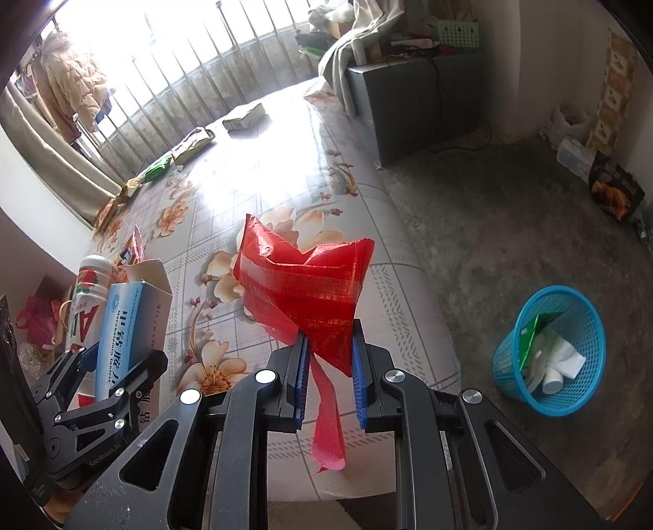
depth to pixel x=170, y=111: 146 cm
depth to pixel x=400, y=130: 78 cm
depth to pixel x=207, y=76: 135 cm
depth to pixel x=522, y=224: 64 cm
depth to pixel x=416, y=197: 80 cm
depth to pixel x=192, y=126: 165 cm
